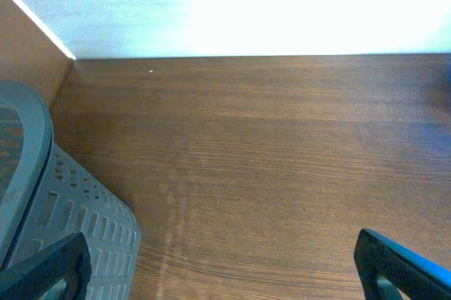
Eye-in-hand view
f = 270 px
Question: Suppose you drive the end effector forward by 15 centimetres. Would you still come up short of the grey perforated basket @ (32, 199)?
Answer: nope

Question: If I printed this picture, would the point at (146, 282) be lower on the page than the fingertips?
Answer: yep

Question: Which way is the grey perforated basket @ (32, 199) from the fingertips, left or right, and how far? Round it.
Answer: left by 12 centimetres

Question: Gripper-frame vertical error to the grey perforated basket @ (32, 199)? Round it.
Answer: down by 3 centimetres

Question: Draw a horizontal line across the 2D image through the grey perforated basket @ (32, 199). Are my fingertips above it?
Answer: nope

